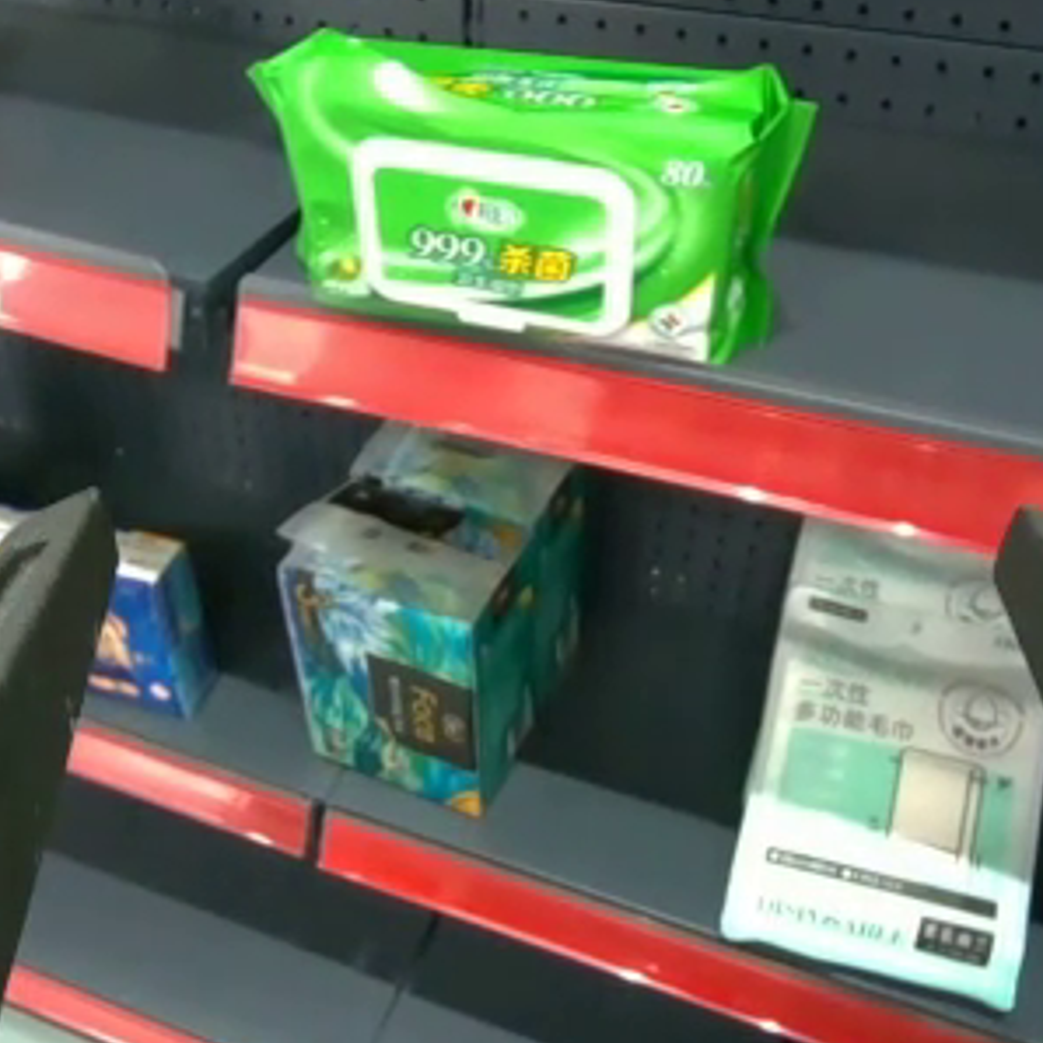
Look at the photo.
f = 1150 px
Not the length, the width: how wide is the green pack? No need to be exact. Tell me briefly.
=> My estimate is 0.11 meters.
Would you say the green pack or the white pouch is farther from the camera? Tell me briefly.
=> The more distant is the white pouch.
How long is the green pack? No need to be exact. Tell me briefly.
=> Roughly 0.20 meters.
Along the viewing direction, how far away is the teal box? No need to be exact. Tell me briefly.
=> 0.67 meters or so.
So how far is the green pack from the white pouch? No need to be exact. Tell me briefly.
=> Roughly 0.45 meters.
